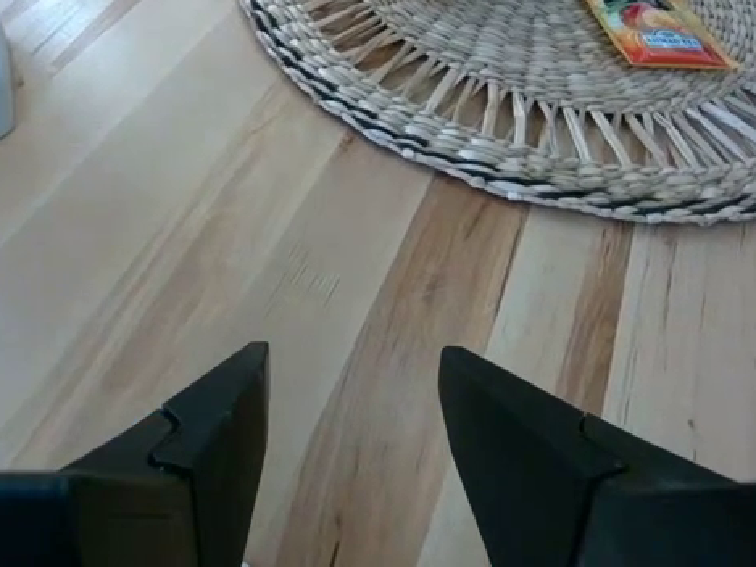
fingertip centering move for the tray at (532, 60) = 9.9 centimeters to the right, 7.1 centimeters up
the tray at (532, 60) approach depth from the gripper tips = 19.2 centimeters
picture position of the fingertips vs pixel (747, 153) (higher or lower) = lower
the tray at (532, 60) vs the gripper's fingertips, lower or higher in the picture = higher
